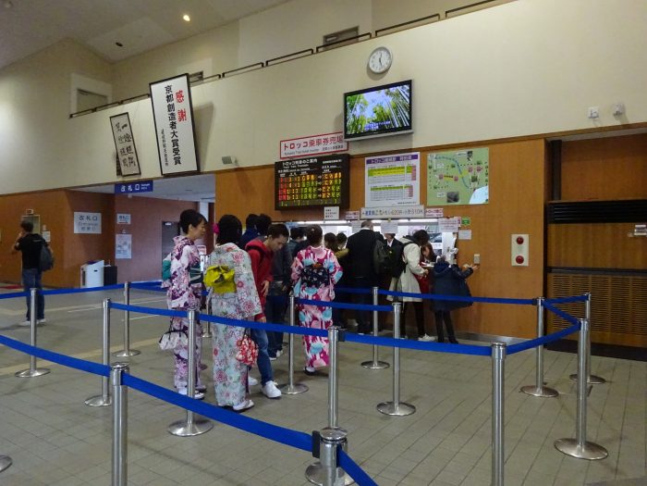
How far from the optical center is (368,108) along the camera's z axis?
278 inches

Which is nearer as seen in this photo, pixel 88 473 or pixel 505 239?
pixel 88 473

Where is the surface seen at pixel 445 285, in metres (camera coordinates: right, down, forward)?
(1.57, 0.55, 5.80)

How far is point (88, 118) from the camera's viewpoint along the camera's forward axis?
39.0ft

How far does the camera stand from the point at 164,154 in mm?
9961

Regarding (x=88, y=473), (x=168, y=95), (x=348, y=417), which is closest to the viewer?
(x=88, y=473)

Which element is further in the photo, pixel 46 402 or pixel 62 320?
pixel 62 320

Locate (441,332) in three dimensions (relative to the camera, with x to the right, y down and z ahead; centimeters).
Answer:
(157, 120, 599)

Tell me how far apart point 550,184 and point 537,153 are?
0.60 m

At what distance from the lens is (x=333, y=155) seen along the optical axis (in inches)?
291

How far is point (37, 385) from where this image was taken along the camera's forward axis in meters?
4.43

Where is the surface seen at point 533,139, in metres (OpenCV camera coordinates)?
(2.74, -1.35, 5.86)

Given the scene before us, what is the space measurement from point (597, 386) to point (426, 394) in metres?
1.75

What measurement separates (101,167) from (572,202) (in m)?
10.9

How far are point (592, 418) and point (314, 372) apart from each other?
2587 mm

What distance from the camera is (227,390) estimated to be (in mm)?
3680

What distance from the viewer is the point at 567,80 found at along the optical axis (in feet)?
18.5

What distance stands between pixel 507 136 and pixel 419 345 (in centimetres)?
432

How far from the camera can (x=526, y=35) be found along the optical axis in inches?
232

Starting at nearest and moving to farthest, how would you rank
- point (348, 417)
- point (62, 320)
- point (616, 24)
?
point (348, 417) < point (616, 24) < point (62, 320)

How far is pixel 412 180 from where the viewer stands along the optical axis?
22.3ft

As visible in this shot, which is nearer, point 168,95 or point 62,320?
point 62,320

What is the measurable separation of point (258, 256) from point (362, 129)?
3.76 metres
